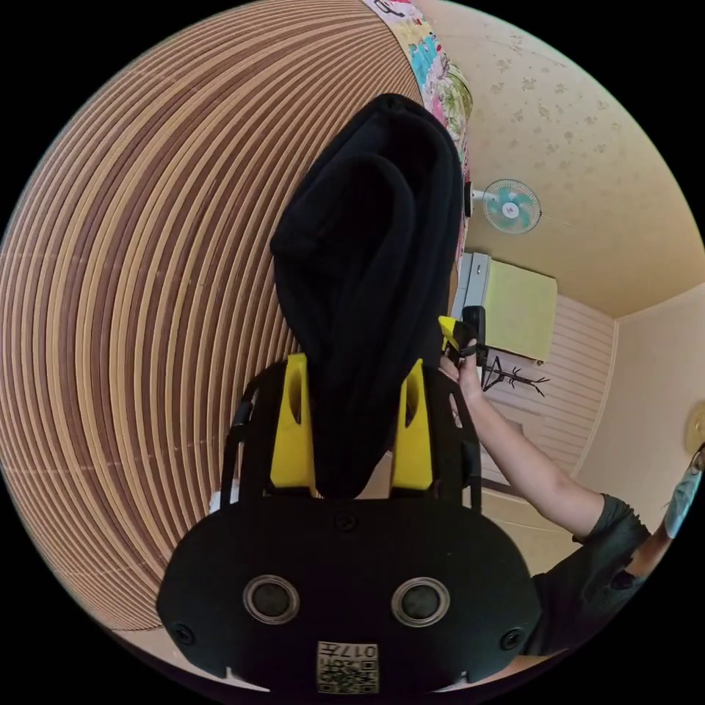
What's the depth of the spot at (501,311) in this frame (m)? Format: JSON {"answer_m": 1.93}
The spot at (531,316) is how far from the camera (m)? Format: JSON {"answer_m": 1.76}
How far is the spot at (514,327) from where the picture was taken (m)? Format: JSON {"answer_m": 1.89}
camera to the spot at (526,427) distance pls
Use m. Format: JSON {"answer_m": 2.02}
